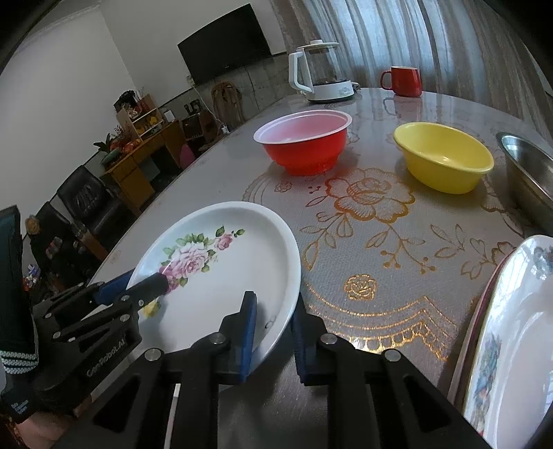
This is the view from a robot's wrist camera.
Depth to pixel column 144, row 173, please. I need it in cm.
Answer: About 243.1 centimetres from the camera.
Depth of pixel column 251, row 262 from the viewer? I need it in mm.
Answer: About 162 millimetres.
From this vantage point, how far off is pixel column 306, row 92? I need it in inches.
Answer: I'd estimate 17.3 inches.
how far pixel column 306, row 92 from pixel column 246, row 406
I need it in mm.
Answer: Roughly 598 millimetres in a straight line.
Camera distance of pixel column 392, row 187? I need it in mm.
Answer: I'd say 181 millimetres.
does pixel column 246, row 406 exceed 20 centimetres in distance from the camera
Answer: nope
